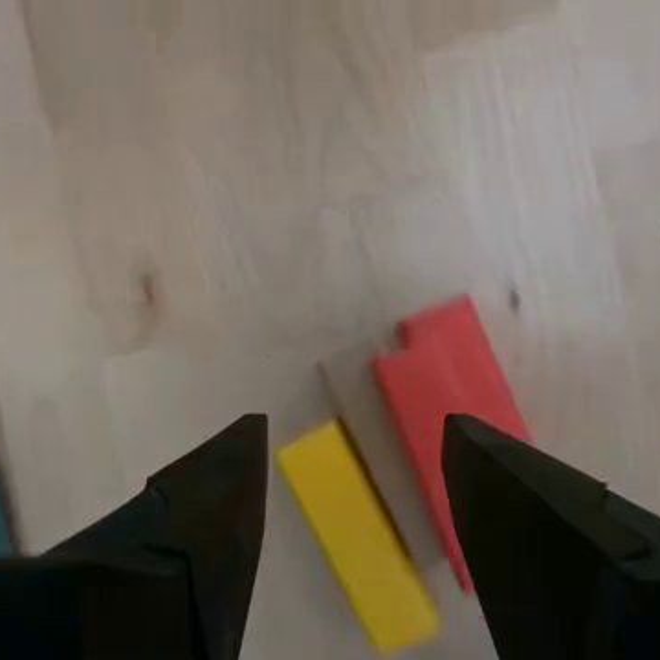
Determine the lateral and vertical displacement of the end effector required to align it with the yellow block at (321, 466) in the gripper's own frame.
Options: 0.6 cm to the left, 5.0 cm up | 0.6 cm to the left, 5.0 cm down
0.6 cm to the left, 5.0 cm down
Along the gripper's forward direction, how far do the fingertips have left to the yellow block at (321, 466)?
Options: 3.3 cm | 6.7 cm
6.7 cm
